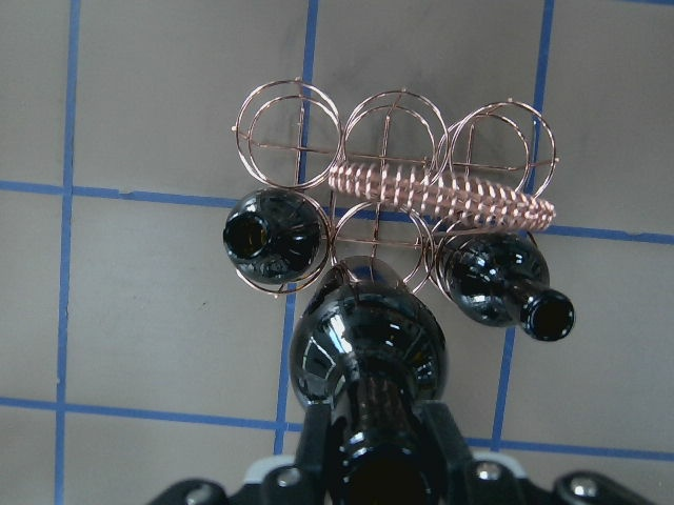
The picture puts the spot at (221, 84) at a depth of 49.8 centimetres.
The spot at (498, 153) and the spot at (518, 268) are 20.5 centimetres apart.
Between the spot at (350, 376) and the spot at (518, 268), the one closer to the camera is the spot at (350, 376).
The distance between the lens and the spot at (449, 40) is 49.0 centimetres.
In the depth comparison of the spot at (498, 153) and the spot at (375, 453), the closer one is the spot at (375, 453).
In camera coordinates, the spot at (328, 109) has a depth of 49.2 centimetres.
